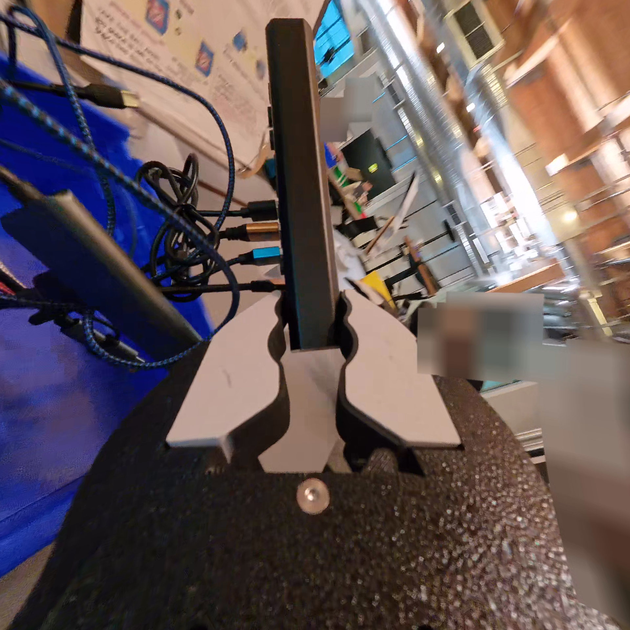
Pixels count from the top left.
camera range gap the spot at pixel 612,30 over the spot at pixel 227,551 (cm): 233.4
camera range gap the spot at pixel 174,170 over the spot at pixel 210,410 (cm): 9.4
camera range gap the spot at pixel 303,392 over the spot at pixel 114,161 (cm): 27.7
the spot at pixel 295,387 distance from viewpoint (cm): 50.7
